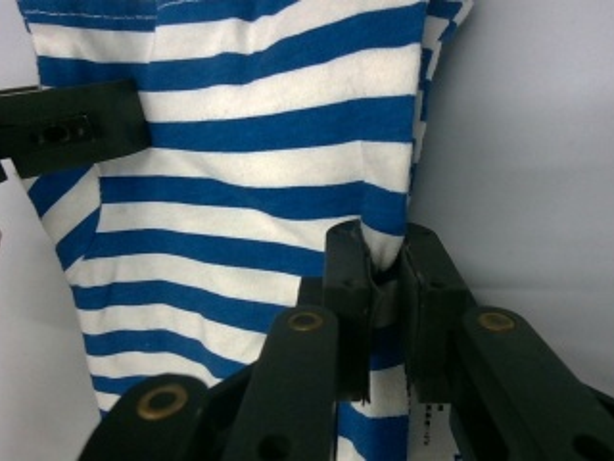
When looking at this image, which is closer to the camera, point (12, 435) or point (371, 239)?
point (371, 239)

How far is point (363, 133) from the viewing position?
0.08m

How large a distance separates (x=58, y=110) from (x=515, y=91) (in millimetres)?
116

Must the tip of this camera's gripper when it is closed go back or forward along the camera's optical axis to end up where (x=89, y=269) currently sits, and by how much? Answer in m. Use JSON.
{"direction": "forward", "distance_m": 0.035}

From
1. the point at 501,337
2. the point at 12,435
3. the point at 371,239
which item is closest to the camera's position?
the point at 501,337

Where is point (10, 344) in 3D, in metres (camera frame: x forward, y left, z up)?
(0.238, 0.159, -0.062)

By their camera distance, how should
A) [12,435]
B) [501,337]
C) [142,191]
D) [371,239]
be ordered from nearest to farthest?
[501,337], [371,239], [142,191], [12,435]

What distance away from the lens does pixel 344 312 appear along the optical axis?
7.0 centimetres

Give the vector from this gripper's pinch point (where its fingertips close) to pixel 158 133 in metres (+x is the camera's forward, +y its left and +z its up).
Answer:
(0.014, 0.061, 0.035)

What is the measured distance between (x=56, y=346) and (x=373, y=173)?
20.1 cm

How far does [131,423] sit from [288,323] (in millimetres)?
25

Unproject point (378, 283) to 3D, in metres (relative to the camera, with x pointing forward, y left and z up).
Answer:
(0.086, -0.015, -0.011)

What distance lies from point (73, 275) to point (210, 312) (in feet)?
0.19

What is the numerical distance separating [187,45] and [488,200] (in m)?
0.09

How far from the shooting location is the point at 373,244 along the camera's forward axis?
0.276 ft

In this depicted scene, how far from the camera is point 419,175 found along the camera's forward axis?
11.4 cm

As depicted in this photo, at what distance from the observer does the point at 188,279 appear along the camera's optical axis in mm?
128

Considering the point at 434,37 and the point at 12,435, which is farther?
the point at 12,435

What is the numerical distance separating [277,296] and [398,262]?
0.112 ft

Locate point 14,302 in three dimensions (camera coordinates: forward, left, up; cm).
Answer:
(23.3, 15.3, -3.8)

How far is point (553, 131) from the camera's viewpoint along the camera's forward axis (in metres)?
0.10

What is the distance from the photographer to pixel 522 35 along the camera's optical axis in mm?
97

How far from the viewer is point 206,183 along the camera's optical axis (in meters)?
0.12

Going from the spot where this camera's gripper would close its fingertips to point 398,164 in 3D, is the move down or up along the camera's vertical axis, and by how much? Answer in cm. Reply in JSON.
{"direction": "up", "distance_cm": 1.9}

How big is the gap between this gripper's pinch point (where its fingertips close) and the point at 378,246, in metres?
0.03

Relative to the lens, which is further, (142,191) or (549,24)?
(142,191)

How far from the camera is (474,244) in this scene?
10.7 centimetres
